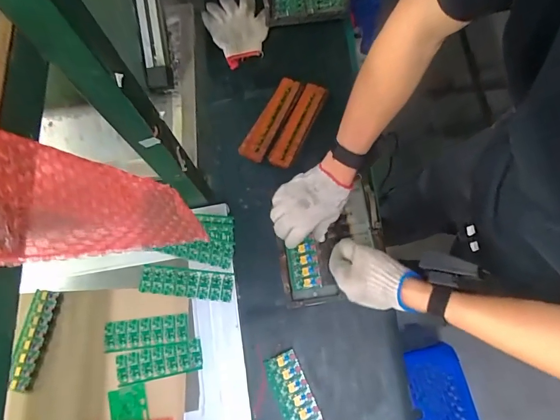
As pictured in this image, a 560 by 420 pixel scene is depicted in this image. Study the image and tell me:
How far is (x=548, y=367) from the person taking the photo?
0.380 m

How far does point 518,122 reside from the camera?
15.04 inches

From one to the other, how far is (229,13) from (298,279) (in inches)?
22.77

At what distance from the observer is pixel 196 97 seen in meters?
0.773

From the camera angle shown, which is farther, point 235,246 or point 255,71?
point 255,71

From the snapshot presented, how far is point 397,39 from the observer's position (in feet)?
1.411

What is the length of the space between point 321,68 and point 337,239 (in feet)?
1.208

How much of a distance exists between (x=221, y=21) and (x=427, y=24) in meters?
0.518

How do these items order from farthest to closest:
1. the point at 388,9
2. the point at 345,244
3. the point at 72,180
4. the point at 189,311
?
the point at 388,9
the point at 189,311
the point at 345,244
the point at 72,180

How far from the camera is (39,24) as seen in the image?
0.280 m

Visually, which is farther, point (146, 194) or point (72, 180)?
point (146, 194)

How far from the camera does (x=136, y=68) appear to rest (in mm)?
890

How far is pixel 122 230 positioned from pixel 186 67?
571 millimetres

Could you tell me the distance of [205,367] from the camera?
0.602m

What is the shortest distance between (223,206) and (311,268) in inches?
7.43

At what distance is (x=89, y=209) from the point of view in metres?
0.295

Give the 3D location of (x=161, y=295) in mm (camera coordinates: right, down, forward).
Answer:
(-199, 144, 635)

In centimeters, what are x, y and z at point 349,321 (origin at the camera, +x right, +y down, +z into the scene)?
(11.5, 18.3, 62.2)

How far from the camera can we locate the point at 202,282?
0.640 metres

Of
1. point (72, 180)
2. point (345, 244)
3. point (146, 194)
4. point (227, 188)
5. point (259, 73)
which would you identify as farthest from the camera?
point (259, 73)

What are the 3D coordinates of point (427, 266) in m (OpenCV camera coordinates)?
(0.183, 0.070, 0.468)

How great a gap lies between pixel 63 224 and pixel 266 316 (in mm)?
417

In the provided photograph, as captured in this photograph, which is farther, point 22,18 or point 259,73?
point 259,73
